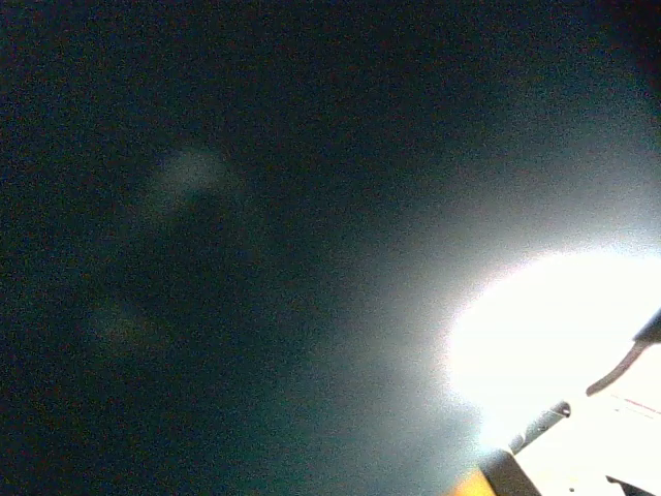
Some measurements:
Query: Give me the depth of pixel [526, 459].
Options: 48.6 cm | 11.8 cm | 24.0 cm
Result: 24.0 cm
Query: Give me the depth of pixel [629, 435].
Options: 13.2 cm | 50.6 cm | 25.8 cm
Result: 25.8 cm
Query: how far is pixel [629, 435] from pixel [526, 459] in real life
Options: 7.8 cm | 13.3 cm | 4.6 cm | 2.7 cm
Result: 7.8 cm
